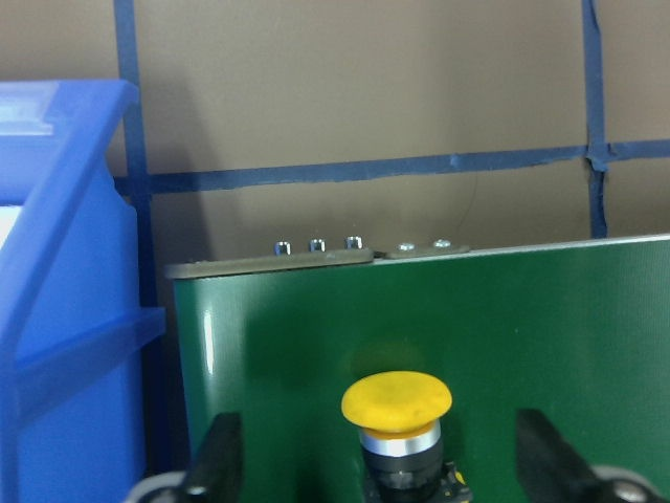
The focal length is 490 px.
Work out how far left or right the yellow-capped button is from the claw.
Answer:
It comes to 0.010 m to the right.
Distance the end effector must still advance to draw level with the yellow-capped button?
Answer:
Around 0.018 m forward.
